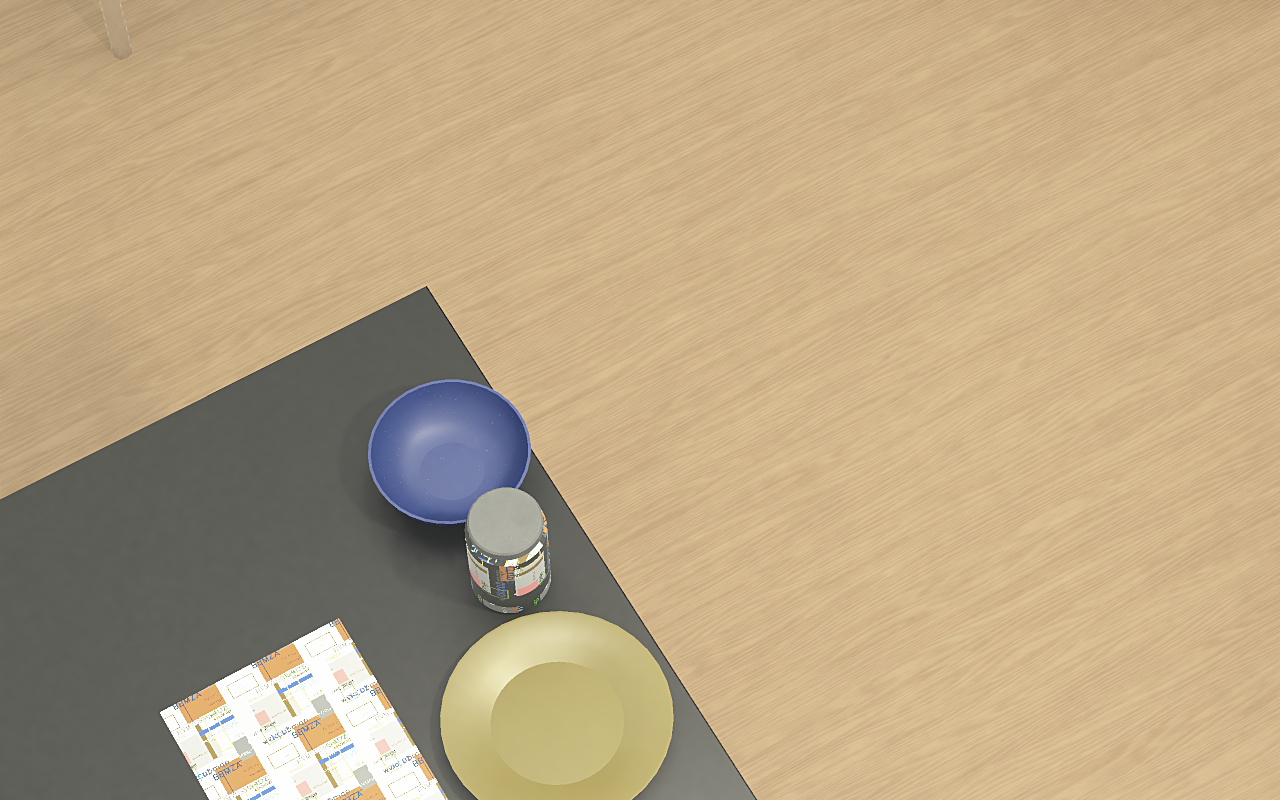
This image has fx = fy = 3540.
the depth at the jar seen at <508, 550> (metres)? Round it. ~3.6 metres
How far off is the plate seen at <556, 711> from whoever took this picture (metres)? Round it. ~3.7 metres
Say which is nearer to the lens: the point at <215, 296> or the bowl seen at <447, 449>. the bowl seen at <447, 449>
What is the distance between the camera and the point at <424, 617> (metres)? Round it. ~3.7 metres
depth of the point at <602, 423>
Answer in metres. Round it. ~4.8 metres
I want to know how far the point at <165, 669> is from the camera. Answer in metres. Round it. ~3.7 metres
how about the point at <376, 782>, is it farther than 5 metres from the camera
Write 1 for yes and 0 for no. 0
